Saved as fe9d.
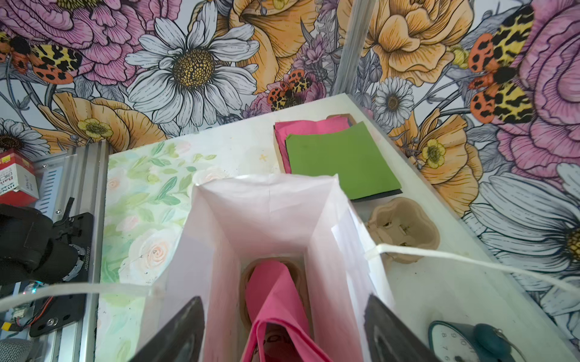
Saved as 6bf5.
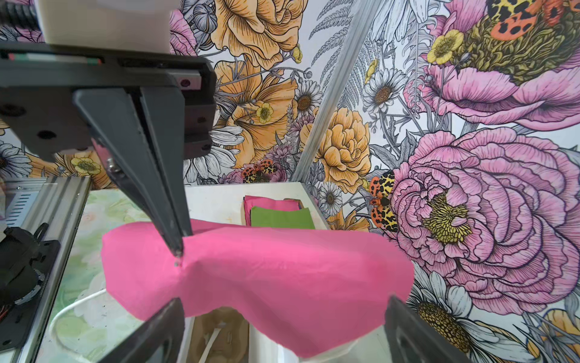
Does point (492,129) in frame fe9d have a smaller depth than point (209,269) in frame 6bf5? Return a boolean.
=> False
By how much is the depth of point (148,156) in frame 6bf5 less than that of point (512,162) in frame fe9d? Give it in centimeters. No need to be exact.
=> 25 centimeters.
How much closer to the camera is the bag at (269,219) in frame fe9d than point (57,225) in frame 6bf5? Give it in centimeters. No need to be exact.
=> 27 centimeters.
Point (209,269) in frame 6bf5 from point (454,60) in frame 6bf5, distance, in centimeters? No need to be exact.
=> Around 58 centimeters.
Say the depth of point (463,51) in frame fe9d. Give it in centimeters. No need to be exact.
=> Around 37 centimeters.
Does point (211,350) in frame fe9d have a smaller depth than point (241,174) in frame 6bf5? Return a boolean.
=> True
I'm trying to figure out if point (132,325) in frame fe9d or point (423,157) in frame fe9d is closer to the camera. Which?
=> Point (132,325) in frame fe9d.
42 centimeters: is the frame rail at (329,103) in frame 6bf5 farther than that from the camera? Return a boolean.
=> True
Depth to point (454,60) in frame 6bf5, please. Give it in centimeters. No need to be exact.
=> Around 42 centimeters.
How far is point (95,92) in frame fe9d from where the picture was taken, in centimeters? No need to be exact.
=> Around 46 centimeters.
